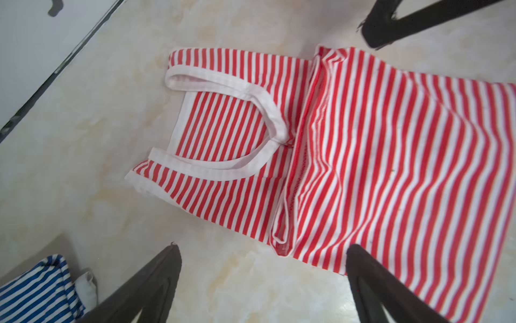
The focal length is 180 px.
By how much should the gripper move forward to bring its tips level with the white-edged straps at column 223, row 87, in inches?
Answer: The white-edged straps at column 223, row 87: 6.9 in.
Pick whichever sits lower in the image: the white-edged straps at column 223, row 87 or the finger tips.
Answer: The finger tips are lower in the image.
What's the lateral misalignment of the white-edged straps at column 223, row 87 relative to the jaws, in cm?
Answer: Around 4.2 cm left.
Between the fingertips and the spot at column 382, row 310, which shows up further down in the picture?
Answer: In the picture, the spot at column 382, row 310 appears further down.
